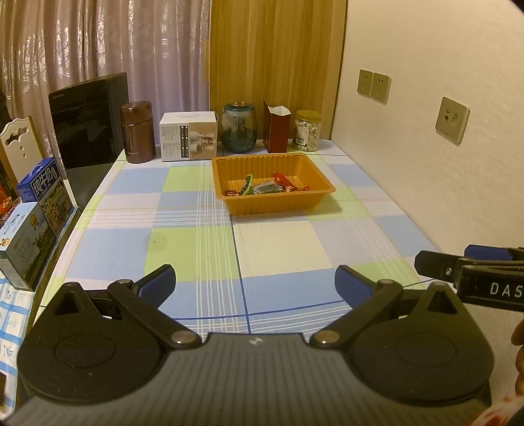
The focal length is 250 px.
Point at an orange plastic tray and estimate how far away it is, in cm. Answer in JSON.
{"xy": [230, 170], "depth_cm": 67.3}
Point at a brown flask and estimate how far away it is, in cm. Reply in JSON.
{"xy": [135, 114], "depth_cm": 66.0}
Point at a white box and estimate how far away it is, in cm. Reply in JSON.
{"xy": [188, 135], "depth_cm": 72.8}
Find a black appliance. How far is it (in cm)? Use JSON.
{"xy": [84, 108], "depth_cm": 77.6}
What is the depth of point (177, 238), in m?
0.487
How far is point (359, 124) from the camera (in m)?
0.781
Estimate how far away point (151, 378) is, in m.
0.042
